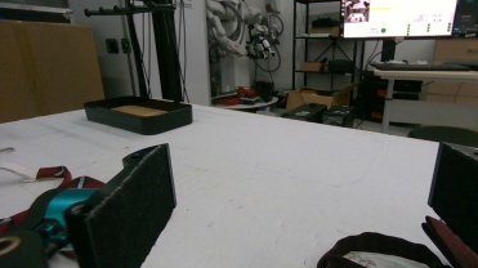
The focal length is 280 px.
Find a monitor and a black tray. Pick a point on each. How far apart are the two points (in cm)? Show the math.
Monitor: pixel (384, 13), depth ≈ 155.7 cm
Black tray: pixel (117, 114), depth ≈ 45.2 cm
Gap across the image ≈ 111.1 cm
Depth gap = 155.7 - 45.2 = 110.5 cm
Straight-line distance = sqrt(gap across the image^2 + depth gap^2) = sqrt(111.1^2 + 110.5^2) = 156.7 cm
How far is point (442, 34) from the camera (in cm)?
151.0
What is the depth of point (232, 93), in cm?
305.7
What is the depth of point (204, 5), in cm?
240.1
